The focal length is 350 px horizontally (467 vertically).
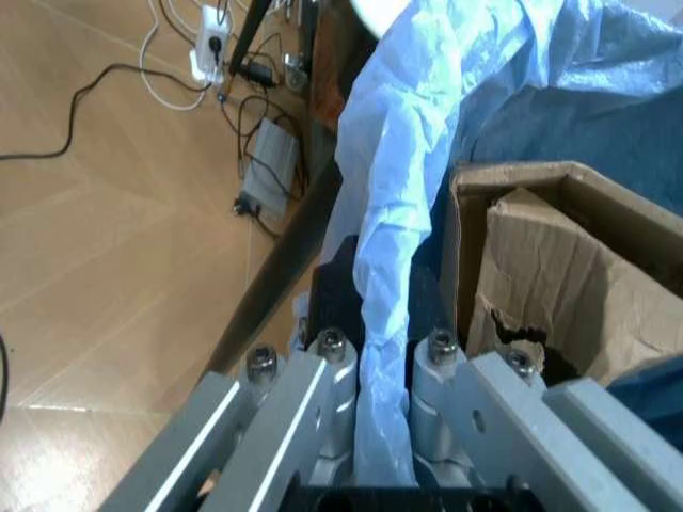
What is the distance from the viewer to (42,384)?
0.643 meters

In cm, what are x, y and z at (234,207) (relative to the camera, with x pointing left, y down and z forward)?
(30.6, -11.0, 99.5)

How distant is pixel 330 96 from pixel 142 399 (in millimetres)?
780

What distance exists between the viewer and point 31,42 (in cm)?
85.4

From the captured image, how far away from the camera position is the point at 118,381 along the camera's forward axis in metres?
0.705

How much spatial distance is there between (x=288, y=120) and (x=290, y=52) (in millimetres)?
235

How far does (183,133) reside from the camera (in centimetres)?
99.1

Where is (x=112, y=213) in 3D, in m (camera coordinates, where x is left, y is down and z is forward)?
(0.543, -0.079, 0.814)

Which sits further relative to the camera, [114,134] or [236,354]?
[114,134]

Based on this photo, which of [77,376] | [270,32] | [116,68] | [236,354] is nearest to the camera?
[236,354]

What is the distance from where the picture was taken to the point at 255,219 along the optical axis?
1020 mm

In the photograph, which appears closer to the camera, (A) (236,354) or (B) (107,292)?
(A) (236,354)

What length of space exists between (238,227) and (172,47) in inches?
19.86

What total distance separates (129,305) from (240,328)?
0.421 meters

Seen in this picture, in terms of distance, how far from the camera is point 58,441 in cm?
62.7

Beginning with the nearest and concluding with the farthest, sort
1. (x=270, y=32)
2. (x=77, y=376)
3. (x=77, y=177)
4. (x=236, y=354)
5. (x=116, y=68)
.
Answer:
(x=236, y=354)
(x=77, y=376)
(x=77, y=177)
(x=116, y=68)
(x=270, y=32)

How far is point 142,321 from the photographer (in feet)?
2.517

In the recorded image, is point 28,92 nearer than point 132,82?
Yes

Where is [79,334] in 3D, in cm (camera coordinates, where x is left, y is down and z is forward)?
(53.5, 11.7, 70.0)

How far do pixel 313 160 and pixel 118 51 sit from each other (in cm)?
60.7

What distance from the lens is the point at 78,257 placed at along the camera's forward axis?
74.6 cm

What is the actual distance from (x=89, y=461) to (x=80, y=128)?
58.9cm

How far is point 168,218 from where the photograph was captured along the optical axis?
2.895 ft
